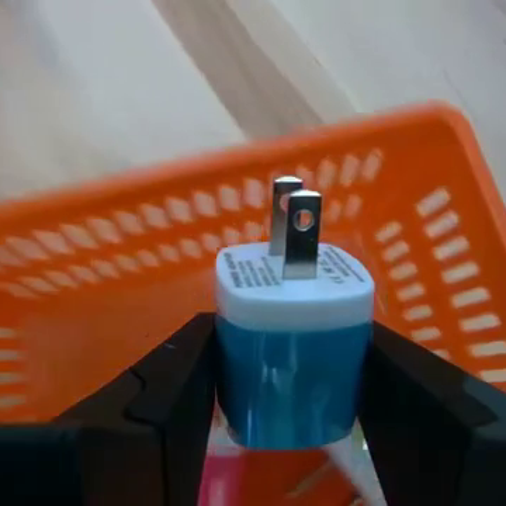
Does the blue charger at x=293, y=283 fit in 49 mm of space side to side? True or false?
true
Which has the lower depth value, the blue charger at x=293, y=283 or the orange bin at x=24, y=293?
the blue charger
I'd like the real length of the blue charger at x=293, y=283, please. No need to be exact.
53 mm
